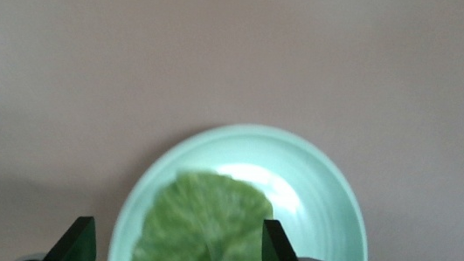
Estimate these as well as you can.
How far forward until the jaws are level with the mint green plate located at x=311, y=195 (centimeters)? 9.5 cm
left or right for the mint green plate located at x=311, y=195 Right
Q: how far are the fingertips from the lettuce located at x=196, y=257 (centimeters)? 8.4 cm
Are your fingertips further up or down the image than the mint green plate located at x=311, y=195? Down
